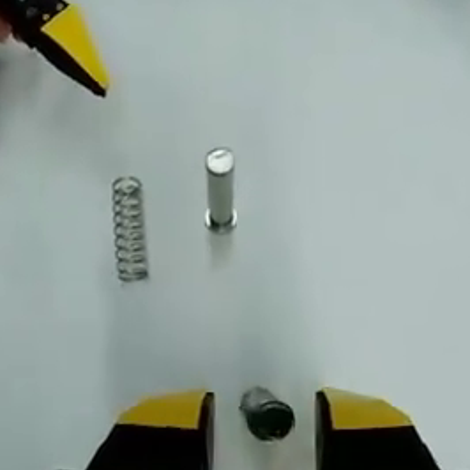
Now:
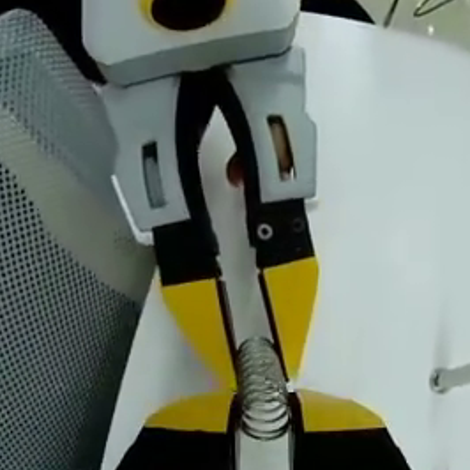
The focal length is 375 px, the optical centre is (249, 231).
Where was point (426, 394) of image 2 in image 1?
[201, 240]
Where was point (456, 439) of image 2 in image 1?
[258, 290]
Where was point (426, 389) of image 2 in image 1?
[200, 234]
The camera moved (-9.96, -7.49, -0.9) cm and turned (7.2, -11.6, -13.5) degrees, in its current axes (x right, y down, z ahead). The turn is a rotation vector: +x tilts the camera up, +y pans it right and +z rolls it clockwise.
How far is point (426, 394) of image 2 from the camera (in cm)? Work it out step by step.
Match in image 1: (201, 240)
Lens distortion: too large to triangulate
Estimated depth ≈ 19.8 cm
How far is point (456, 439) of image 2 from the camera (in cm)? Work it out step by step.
Match in image 1: (258, 290)
Lens distortion: too large to triangulate
Estimated depth ≈ 18.2 cm
